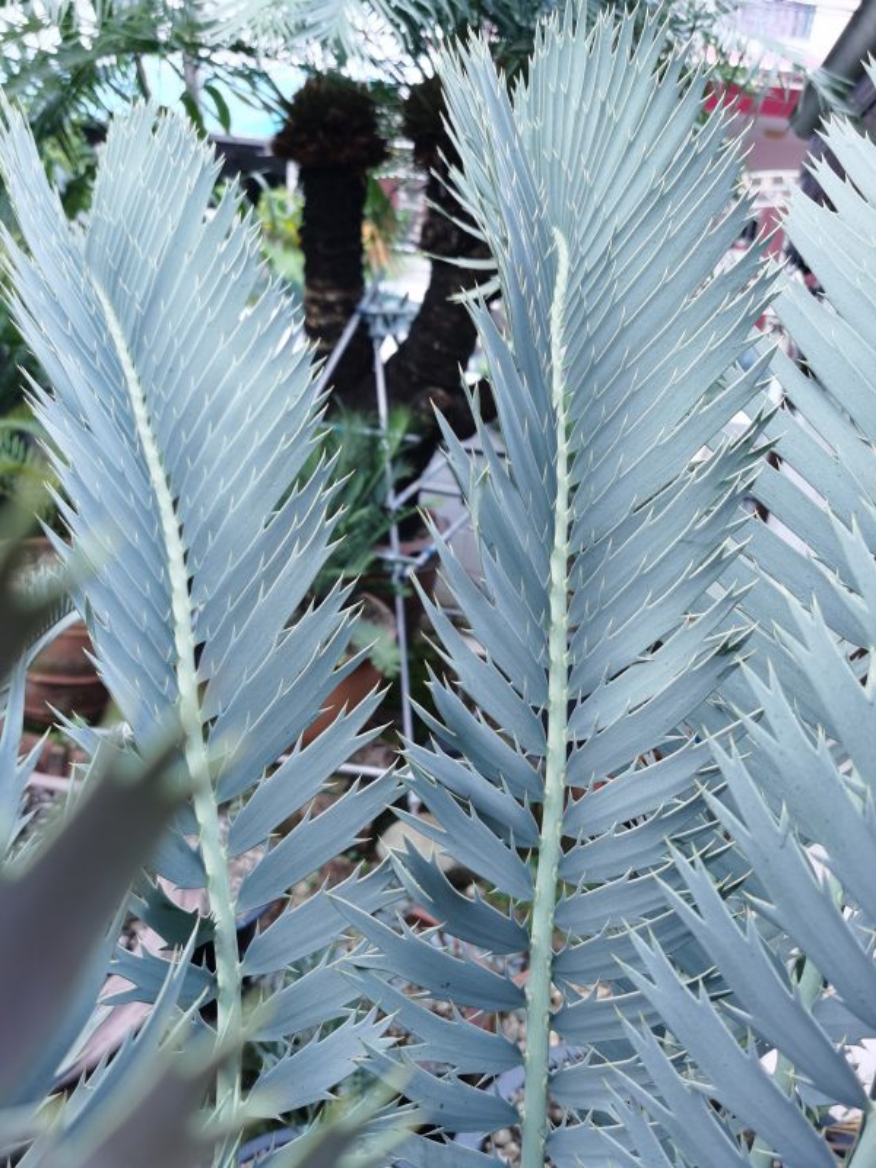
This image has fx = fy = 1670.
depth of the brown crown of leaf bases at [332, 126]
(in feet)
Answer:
Around 12.1 ft.
